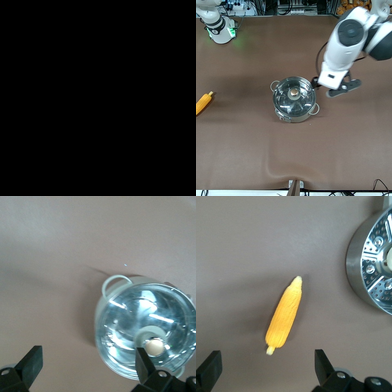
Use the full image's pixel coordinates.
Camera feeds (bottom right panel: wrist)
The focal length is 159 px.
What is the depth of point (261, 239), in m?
0.363
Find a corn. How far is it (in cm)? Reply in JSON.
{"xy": [284, 316], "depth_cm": 36.3}
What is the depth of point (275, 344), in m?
0.386
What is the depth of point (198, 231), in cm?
36.5
